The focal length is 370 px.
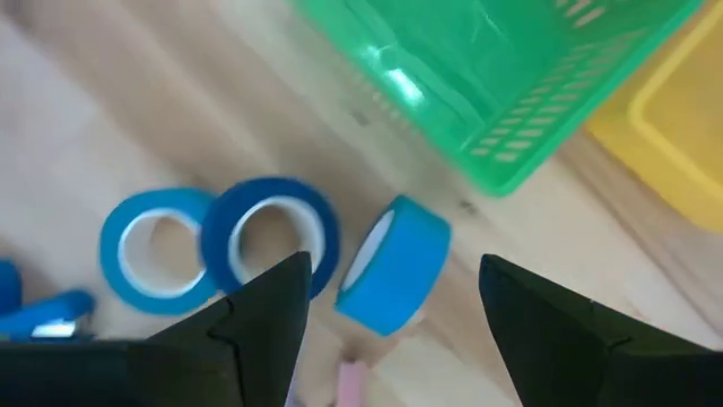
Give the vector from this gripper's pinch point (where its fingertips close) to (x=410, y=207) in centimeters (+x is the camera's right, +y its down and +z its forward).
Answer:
(1.0, -1.8, 4.6)

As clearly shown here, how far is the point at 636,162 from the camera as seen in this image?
0.18 m

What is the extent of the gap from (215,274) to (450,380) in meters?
0.14

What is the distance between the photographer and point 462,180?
0.20 m

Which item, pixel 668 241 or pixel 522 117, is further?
pixel 668 241

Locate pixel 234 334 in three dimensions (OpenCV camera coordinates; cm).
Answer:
(-2.1, 2.1, 6.1)

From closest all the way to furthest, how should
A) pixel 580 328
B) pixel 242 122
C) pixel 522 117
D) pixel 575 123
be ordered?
1. pixel 580 328
2. pixel 575 123
3. pixel 522 117
4. pixel 242 122

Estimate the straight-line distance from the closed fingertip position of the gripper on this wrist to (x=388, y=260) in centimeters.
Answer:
3.3

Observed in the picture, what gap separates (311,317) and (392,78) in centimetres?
13.7

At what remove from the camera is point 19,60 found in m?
0.19

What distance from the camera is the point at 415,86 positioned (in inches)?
7.64

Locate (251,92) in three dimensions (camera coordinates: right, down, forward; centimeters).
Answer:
(-5.9, -6.0, 19.4)

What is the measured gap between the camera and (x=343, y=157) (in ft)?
0.65

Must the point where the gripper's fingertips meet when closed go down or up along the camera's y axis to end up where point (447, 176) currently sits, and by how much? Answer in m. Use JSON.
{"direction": "up", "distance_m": 0.034}

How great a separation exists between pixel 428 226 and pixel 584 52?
115mm

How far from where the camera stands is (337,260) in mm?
180

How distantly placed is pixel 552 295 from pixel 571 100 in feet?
0.35

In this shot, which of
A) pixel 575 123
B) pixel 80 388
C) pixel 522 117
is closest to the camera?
pixel 80 388

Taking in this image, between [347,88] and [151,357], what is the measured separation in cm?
17.5

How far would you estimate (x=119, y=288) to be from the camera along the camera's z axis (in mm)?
177

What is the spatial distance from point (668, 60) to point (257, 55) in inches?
7.19

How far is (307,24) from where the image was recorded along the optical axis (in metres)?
0.19

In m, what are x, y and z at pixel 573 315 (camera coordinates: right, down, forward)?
(0.039, 0.021, 0.068)

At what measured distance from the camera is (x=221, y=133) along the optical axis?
0.641 feet

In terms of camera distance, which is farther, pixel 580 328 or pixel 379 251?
pixel 379 251

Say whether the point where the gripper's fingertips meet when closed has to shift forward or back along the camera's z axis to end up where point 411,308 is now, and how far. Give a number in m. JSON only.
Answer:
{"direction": "forward", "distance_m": 0.035}

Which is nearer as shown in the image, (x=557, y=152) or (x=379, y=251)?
(x=379, y=251)
